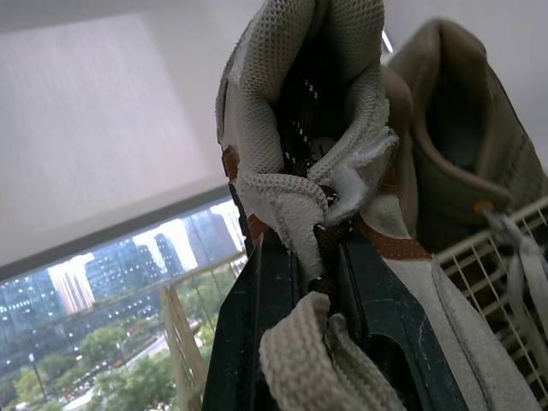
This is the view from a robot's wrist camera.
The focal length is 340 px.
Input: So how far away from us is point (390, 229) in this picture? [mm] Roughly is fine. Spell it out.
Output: one hundred ten millimetres
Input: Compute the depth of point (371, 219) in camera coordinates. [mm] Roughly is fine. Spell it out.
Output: one hundred five millimetres
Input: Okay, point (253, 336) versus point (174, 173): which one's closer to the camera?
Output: point (253, 336)
